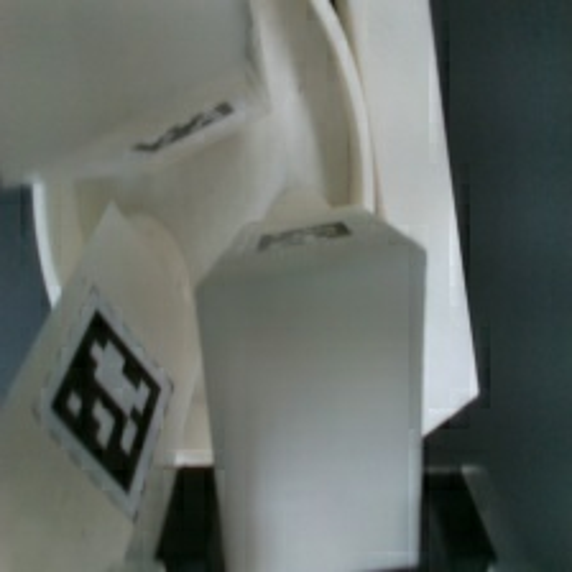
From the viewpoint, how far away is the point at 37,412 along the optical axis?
0.081m

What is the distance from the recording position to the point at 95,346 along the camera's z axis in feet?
0.317

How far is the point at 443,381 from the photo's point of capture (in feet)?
0.463

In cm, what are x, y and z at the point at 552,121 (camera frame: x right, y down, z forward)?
(9.9, -3.4, 15.3)

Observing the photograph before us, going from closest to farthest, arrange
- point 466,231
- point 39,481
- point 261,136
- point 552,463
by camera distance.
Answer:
1. point 39,481
2. point 261,136
3. point 466,231
4. point 552,463

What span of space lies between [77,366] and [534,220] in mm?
164

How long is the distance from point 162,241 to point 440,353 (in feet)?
0.318

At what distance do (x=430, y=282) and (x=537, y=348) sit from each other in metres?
0.079

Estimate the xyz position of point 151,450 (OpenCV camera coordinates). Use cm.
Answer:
(-3.5, 2.4, 10.3)

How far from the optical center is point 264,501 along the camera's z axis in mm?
74

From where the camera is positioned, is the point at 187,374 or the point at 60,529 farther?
the point at 187,374

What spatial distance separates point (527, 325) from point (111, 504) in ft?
0.543

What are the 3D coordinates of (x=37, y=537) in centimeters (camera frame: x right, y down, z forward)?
(-4.7, 2.7, 7.6)

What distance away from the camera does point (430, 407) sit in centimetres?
14.3

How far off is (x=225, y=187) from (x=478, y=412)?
127mm

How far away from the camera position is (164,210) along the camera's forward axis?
140mm

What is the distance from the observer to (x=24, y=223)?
0.148m

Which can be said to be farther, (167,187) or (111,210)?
(167,187)

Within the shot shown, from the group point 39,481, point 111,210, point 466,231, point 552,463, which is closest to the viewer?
point 39,481

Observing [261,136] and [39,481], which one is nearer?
[39,481]

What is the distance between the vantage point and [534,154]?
155mm

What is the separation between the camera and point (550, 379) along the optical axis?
0.596 feet

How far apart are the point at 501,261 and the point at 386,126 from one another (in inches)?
3.09
